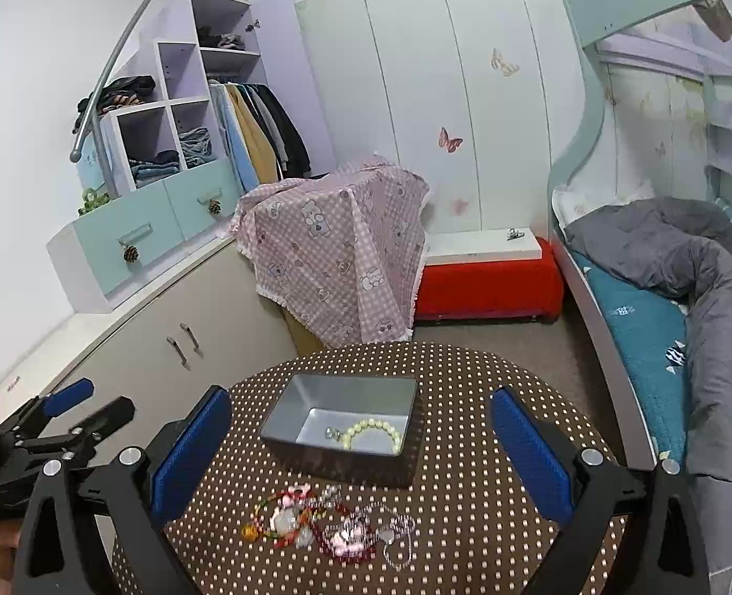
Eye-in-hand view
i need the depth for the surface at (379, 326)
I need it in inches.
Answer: around 43in
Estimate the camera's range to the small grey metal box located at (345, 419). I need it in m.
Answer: around 0.36m
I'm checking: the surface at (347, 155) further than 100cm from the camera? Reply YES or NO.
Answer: YES
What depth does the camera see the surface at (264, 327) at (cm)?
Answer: around 126cm
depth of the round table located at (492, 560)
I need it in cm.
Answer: around 19cm
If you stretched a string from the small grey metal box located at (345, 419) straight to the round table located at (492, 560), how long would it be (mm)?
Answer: around 229mm
